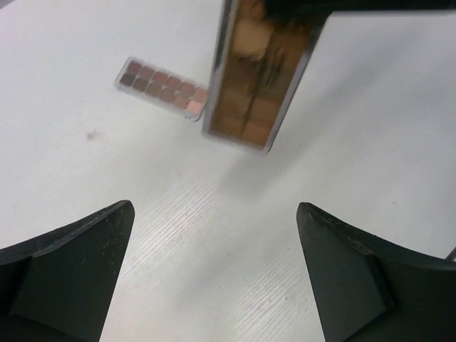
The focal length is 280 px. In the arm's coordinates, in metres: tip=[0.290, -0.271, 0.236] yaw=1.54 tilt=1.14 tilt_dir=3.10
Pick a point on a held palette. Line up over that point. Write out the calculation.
Held palette: at (260, 79)
Going straight down, the gripper lands at: (214, 231)
Offset right in the image ≈ 0.025 m
Offset up in the image ≈ 0.074 m
Image right, in the arm's axes = (cos(yaw), sin(yaw)) = (cos(1.54), sin(1.54)) = (0.031, 1.000)
Image up, in the arm's axes = (-sin(yaw), cos(yaw)) = (-1.000, 0.031)
Move = offset right · image right + offset up · image up = 0.025 · (0.031, 1.000) + 0.074 · (-1.000, 0.031) = (-0.073, 0.027) m
New position = tip + move = (0.290, -0.271) + (-0.073, 0.027) = (0.217, -0.244) m
Distance to move = √((-0.073)² + 0.027²) = 0.078 m
Lined up before the move (within 0.02 m)? 0.078 ≥ 0.02, so no
